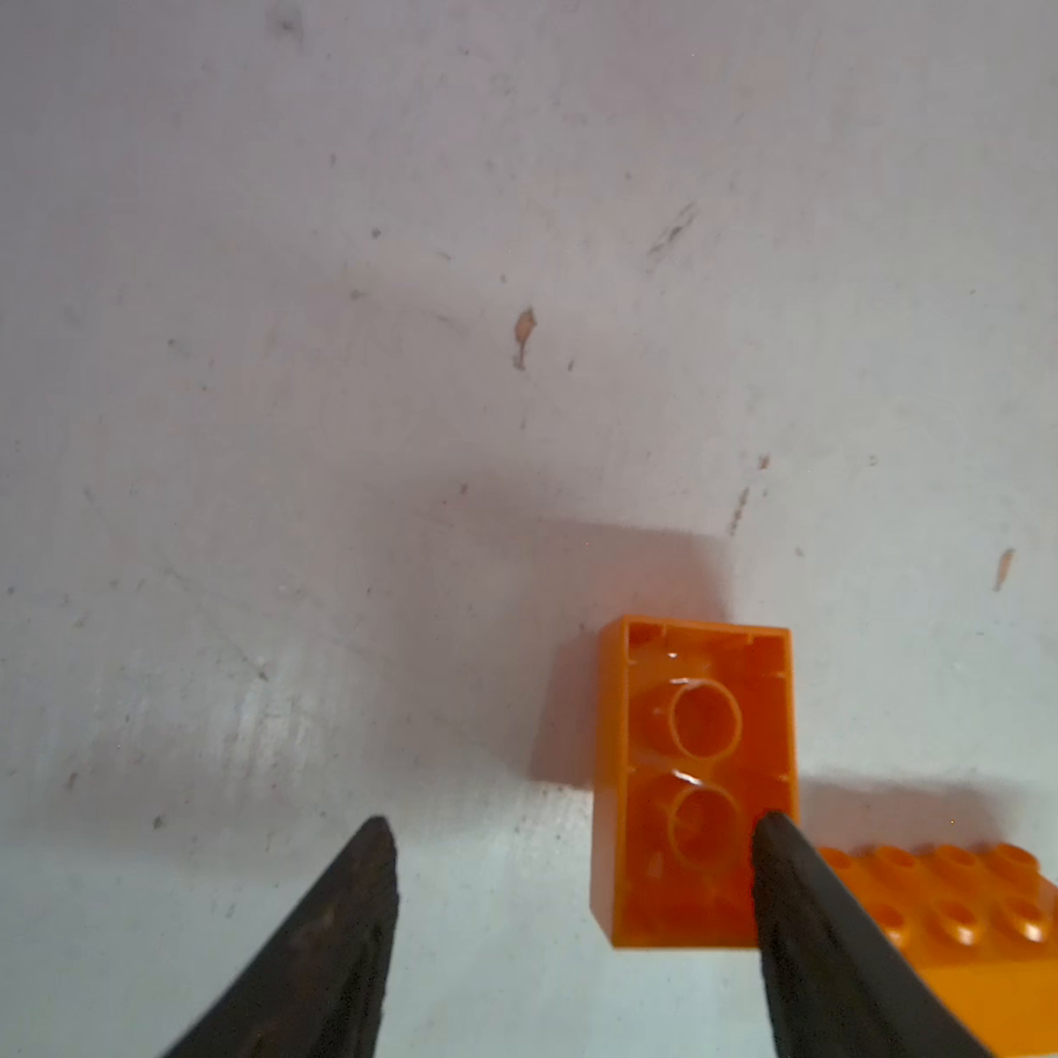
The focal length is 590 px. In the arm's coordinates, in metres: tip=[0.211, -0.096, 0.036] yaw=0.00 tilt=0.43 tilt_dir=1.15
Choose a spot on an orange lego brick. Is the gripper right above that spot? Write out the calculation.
Orange lego brick: pixel (693, 696)
Spot straight below the gripper: (533, 768)
Error right in the image ≈ 0.025 m
Error up in the image ≈ 0.020 m
Image right, in the arm's axes = (cos(yaw), sin(yaw)) = (cos(0.00), sin(0.00)) = (1.000, 0.000)
Image up, in the arm's axes = (-sin(yaw), cos(yaw)) = (0.000, 1.000)
Move = error right × image right + error up × image up = 0.025 × (1.000, 0.000) + 0.020 × (0.000, 1.000) = (0.025, 0.020) m
Target = tip + move = (0.211, -0.096) + (0.025, 0.020) = (0.236, -0.076) m
Length of the move = √(0.025² + 0.020²) = 0.032 m
Lined up (within 0.02 m)? 0.032 ≥ 0.02, so no
